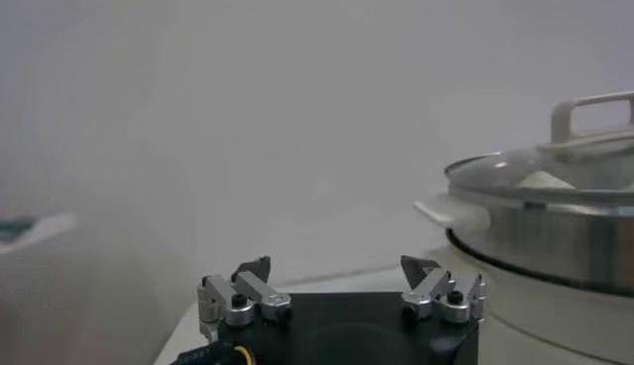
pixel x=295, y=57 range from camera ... 58.0 cm.
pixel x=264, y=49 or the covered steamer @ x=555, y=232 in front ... The covered steamer @ x=555, y=232.
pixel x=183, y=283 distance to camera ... 63.3 cm.
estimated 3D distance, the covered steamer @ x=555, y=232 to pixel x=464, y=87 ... 44.4 cm.
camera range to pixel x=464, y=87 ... 60.8 cm.
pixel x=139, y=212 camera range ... 60.5 cm.
